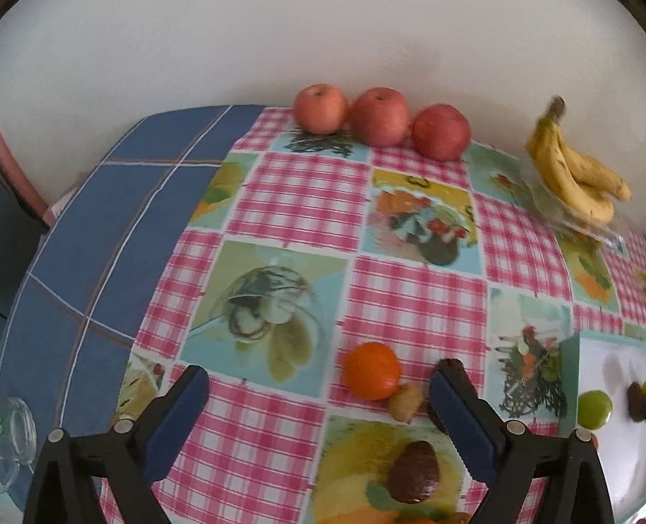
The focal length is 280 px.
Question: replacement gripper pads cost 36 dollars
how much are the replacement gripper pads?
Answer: They cost 36 dollars.

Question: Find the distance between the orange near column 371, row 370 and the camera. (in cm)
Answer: Somewhere near 16.1 centimetres.

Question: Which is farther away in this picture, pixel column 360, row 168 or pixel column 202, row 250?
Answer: Pixel column 360, row 168 sits farther back.

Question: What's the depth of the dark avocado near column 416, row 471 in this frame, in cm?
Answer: 12.8 centimetres or so.

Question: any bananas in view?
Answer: Yes, there are bananas in view.

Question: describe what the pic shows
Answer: A gripper reaches over a table covered with a pink checked, fruit-print cloth, with apples, bananas, an orange and other fruit on it.

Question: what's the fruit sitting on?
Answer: a table with a patterned tablecloth

